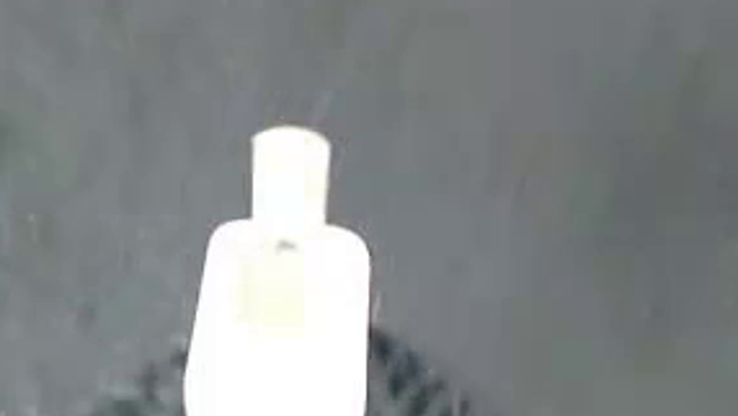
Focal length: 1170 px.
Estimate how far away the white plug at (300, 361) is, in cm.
11.2
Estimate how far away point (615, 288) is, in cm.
22.5
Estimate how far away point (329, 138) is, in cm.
21.4
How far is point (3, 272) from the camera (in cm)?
21.1
